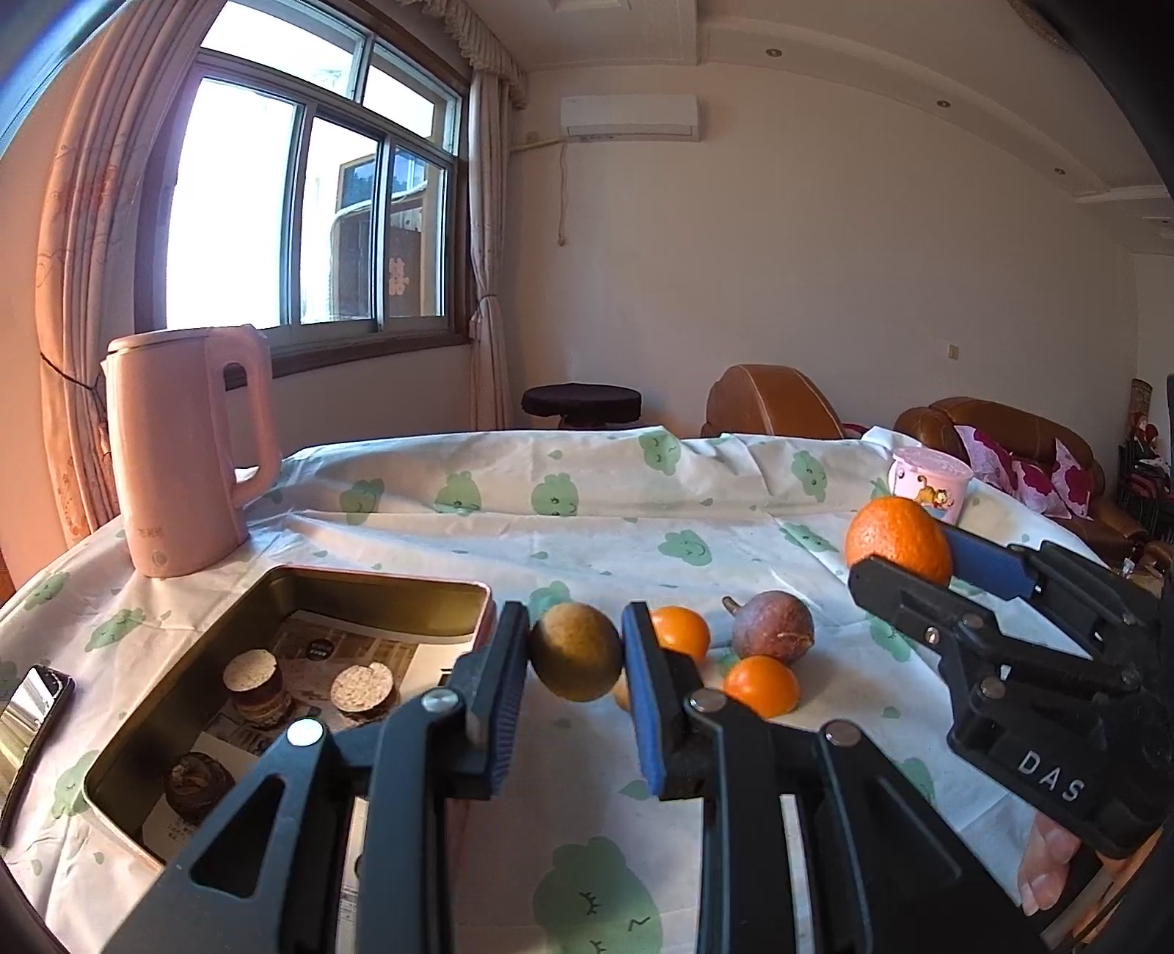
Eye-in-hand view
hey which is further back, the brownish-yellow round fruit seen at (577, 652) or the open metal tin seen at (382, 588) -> The open metal tin
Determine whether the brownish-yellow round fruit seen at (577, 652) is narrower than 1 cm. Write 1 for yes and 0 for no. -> 0
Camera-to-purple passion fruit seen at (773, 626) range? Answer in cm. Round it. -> About 21 cm
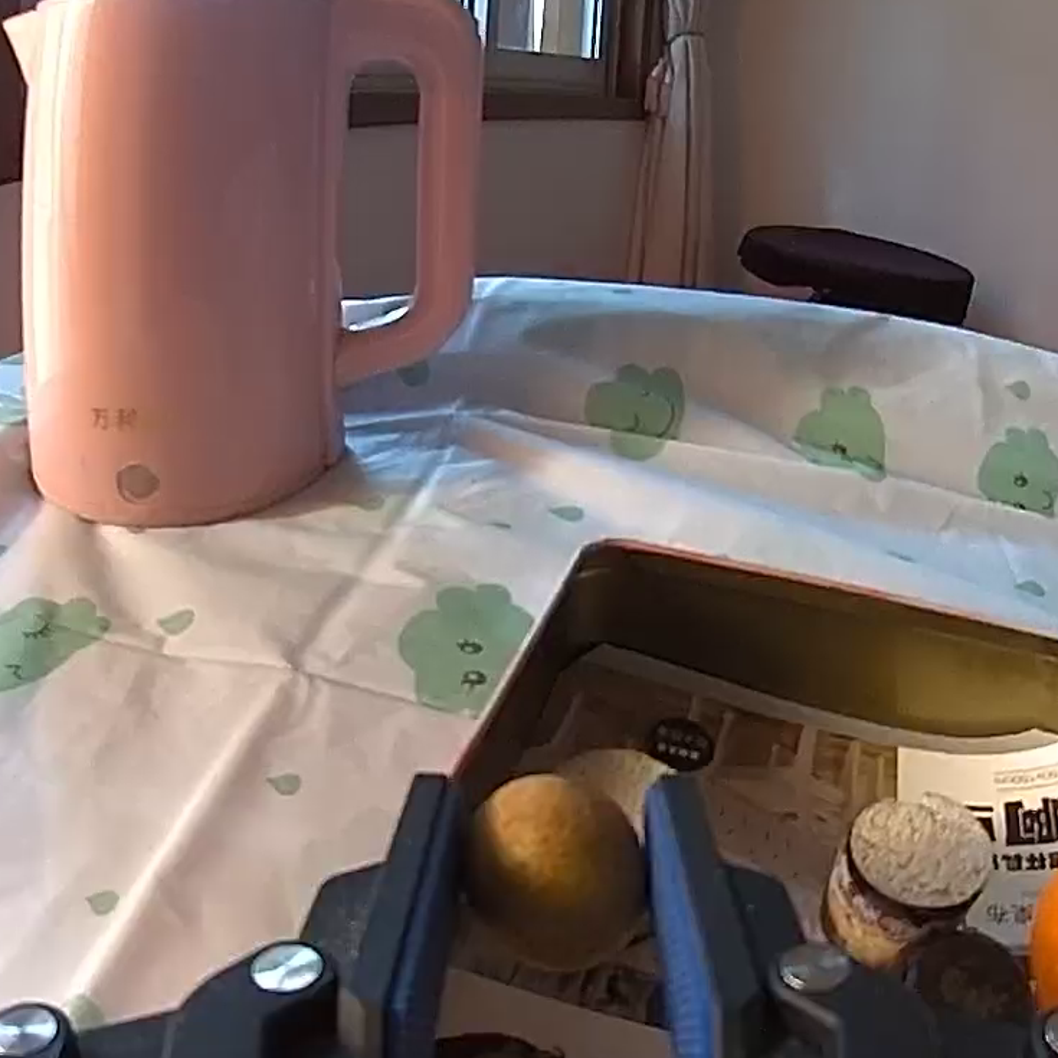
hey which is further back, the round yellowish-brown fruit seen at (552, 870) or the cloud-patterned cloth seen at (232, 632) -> The cloud-patterned cloth
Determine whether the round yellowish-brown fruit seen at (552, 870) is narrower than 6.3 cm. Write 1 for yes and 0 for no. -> 1
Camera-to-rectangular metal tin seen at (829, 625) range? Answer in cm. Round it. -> About 23 cm
